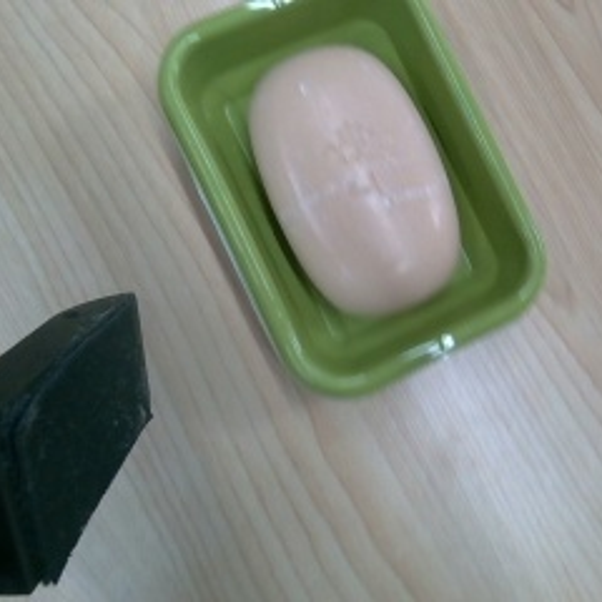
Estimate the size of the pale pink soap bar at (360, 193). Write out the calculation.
Actual span ≈ 9.0 cm
Opposite edges: (302, 53), (408, 308)
Apparent span = √((408 - 302)² + (308 - 53)²) = 276 px
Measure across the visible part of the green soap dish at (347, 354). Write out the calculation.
Actual span ≈ 9.7 cm
Opposite edges: (221, 237), (479, 114)
Apparent span = √((479 - 221)² + (237 - 114)²) = 286 px
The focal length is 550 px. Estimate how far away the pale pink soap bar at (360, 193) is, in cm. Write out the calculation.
Distance = focal length · actual span / apparent span = 550 · 9.0 / 276 = 17.9 cm
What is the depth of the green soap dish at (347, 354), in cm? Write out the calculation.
Distance = focal length · actual span / apparent span = 550 · 9.7 / 286 = 18.7 cm
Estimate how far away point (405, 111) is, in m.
0.18
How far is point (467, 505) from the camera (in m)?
0.20
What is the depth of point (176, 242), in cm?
20.1
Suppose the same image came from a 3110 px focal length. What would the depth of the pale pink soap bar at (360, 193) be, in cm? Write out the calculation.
Distance = focal length · actual span / apparent span = 3110 · 9.0 / 276 = 101.4 cm
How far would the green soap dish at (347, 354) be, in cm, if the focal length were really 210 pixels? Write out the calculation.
Distance = focal length · actual span / apparent span = 210 · 9.7 / 286 = 7.1 cm
